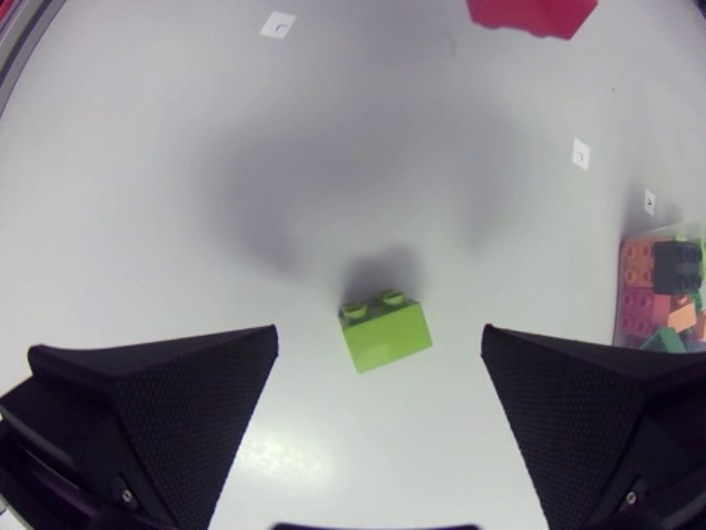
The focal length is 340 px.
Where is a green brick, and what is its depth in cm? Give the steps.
Pixel: (384, 331)
Endpoints: (346, 340), (423, 314)
Size in the image = √((423 − 346)² + (340 − 314)²) = 81 px
True size ≈ 3.1 cm
Distance = focal length × true size / size in the image = 340 × 3.1 / 81 = 13.0 cm
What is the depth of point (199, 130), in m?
0.140
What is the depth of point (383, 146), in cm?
15.8
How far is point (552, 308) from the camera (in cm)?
17.5
